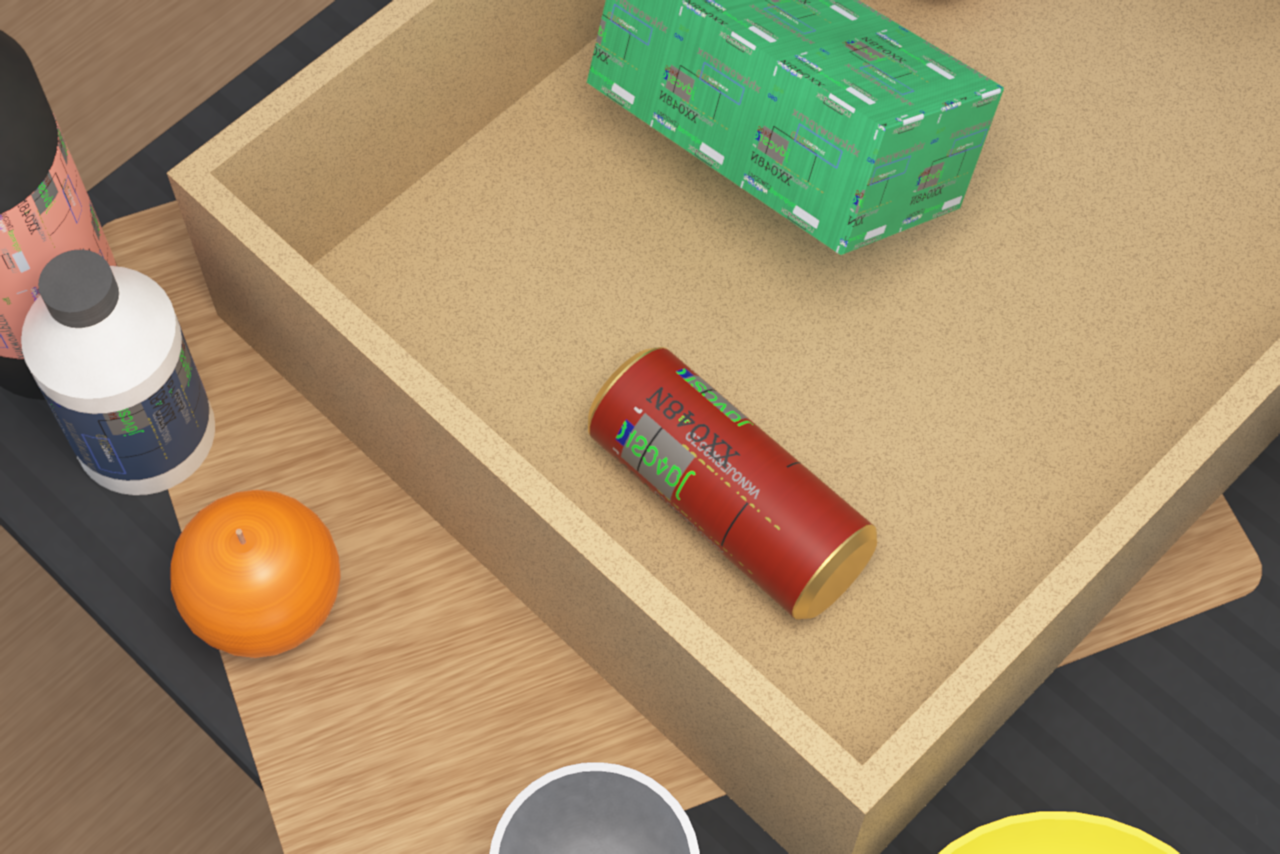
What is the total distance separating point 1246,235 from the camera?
101.1 cm

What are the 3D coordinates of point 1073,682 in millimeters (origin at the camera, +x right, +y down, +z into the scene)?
(190, 112, 908)

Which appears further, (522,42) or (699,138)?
(522,42)

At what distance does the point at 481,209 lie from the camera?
1.017m

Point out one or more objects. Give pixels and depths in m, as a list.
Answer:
- bottle [117, 374]: 0.863 m

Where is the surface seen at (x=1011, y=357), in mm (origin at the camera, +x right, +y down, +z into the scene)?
(175, -33, 979)

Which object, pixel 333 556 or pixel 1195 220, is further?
pixel 1195 220

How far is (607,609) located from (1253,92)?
0.460 m

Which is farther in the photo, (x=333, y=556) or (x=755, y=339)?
(x=755, y=339)

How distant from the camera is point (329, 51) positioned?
3.005ft

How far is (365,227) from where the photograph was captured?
101.2cm

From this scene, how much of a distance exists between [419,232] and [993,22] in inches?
12.49

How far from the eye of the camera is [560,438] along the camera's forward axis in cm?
95.9

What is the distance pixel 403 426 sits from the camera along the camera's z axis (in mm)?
875

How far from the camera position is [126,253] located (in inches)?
39.71

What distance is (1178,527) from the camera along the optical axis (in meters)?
0.907

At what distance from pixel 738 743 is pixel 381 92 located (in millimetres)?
343

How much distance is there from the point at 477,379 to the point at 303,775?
0.667 feet
